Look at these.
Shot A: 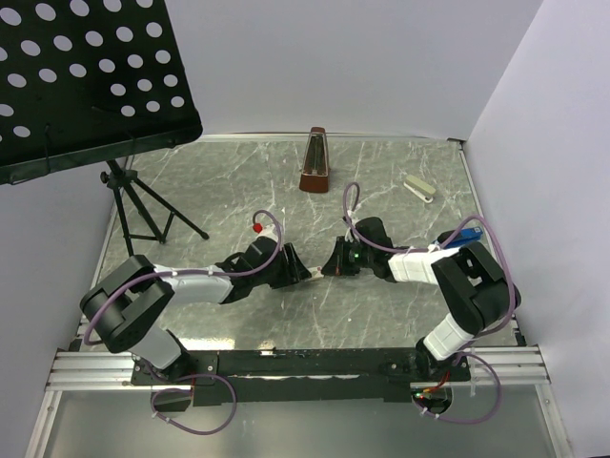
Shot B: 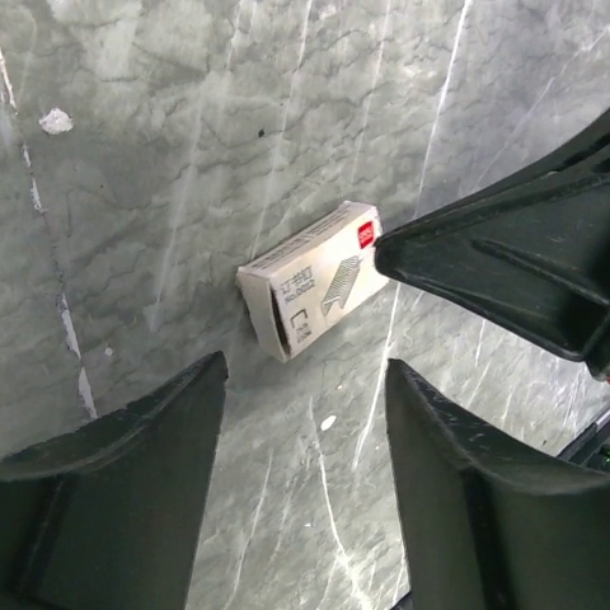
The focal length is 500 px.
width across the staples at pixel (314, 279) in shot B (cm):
3.4
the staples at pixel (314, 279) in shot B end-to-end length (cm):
5.1
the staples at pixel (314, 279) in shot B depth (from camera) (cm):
16.5
